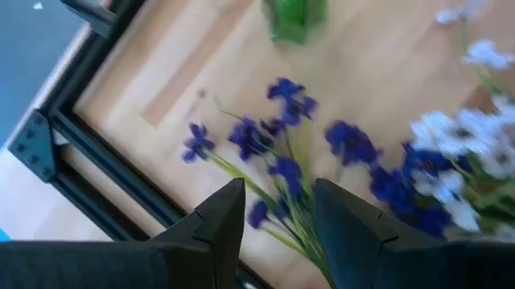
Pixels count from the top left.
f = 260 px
Gripper aimed at the purple flowers located at 287,171, within 0.98 inches? Write 1 for yes and 0 for no. 0
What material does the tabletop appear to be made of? Light-coloured wood.
would 7 inches of forward travel leave the gripper short of the purple flowers located at 287,171
Write 1 for yes and 0 for no. 0
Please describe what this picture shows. The picture shows a dark gripper above a light wooden surface on which purple and white flowers with green stems are lying, with a black frame-like structure on the left and a green object near the top.
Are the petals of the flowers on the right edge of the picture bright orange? No, they are white.
